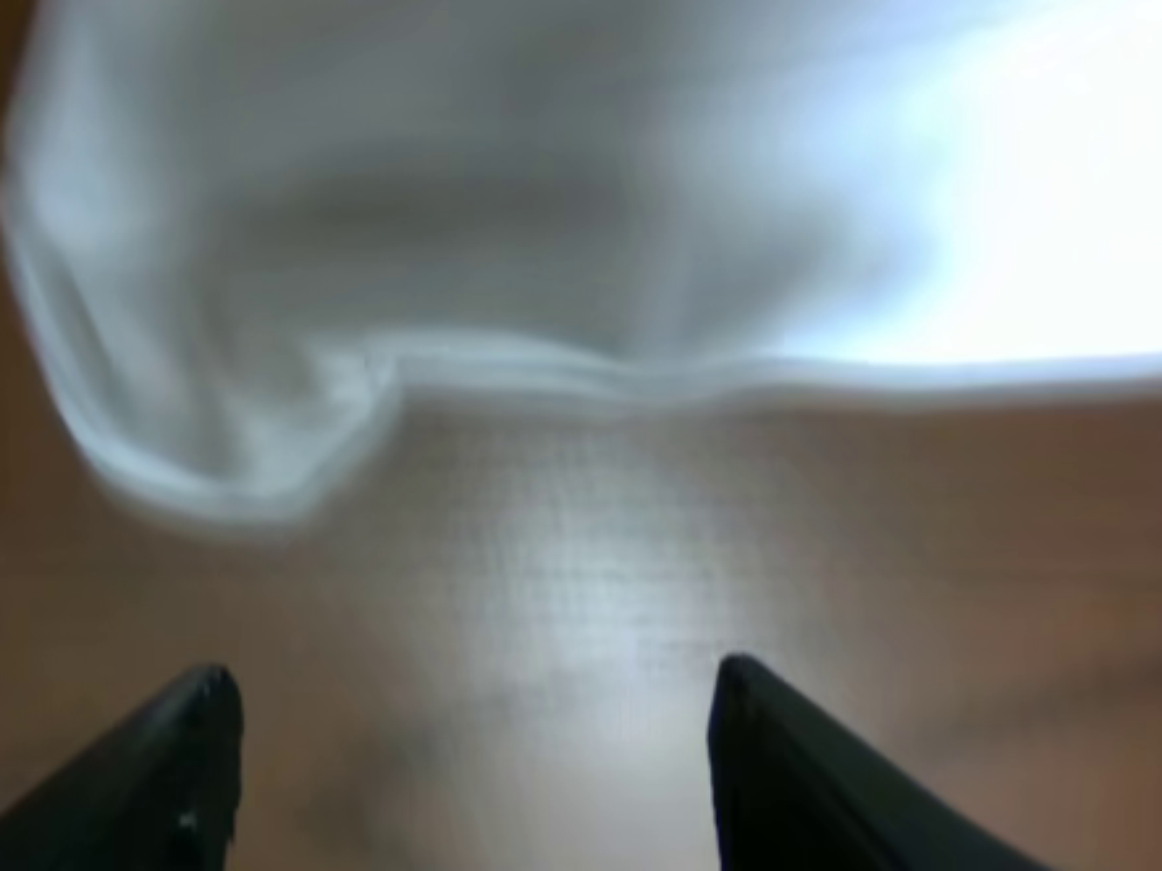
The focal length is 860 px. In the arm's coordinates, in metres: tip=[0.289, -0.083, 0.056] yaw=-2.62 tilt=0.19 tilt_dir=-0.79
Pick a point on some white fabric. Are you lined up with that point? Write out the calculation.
White fabric: at (625, 163)
Where the gripper would land: (467, 486)
Error right in the picture ≈ 0.024 m
Error up in the picture ≈ 0.059 m
Picture right, in the arm's axes = (cos(yaw), sin(yaw)) = (cos(-2.62), sin(-2.62)) = (-0.867, -0.498)
Picture up, in the arm's axes = (-sin(yaw), cos(yaw)) = (0.498, -0.867)
Move = error right × picture right + error up × picture up = 0.024 × (-0.867, -0.498) + 0.059 × (0.498, -0.867) = (0.009, -0.063) m
New position = tip + move = (0.289, -0.083) + (0.009, -0.063) = (0.298, -0.146) m
Distance to move = √(0.009² + (-0.063)²) = 0.064 m
Lined up (within 0.02 m)? 0.064 ≥ 0.02, so no
